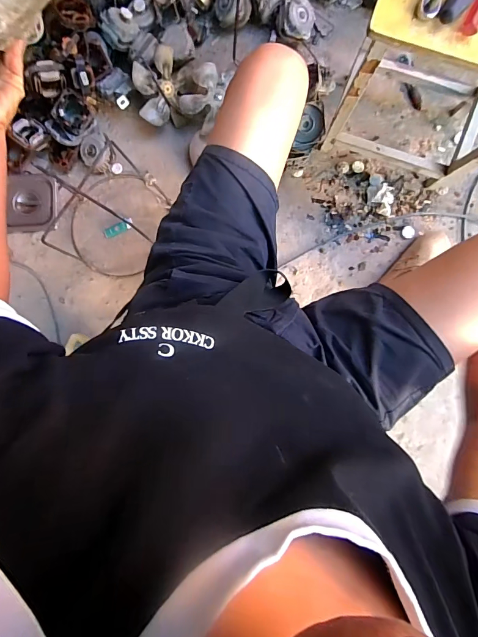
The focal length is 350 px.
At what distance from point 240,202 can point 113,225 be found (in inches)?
21.91

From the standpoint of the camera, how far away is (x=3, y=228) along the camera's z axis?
34.0cm

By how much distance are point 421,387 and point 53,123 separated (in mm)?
982

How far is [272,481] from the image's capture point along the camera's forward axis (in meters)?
0.18

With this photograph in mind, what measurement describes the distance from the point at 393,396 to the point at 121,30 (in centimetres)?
99.3

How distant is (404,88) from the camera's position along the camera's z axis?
86.8cm

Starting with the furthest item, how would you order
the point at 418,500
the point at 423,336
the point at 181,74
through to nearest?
the point at 181,74
the point at 423,336
the point at 418,500

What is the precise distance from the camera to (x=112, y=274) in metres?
0.92

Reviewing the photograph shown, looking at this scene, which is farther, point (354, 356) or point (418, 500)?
point (354, 356)

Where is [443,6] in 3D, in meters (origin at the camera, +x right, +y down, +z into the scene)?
(0.268, -0.410, 0.441)

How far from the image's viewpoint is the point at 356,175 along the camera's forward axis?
887 millimetres

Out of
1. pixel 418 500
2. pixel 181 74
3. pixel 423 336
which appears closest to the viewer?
pixel 418 500

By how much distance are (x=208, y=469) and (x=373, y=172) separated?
91.2 centimetres

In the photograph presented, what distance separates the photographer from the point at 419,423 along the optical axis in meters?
0.91

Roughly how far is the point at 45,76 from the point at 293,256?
0.74m

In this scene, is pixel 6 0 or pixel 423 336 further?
pixel 423 336

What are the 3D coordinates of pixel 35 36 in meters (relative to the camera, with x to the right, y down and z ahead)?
(-0.485, -0.674, 0.762)

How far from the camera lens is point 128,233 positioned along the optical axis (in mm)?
903

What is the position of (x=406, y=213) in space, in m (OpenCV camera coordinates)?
(0.425, -0.273, 0.901)

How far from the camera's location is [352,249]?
906 mm

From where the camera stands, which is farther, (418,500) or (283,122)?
(283,122)

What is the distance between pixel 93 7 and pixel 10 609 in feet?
3.72

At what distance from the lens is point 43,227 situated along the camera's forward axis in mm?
948
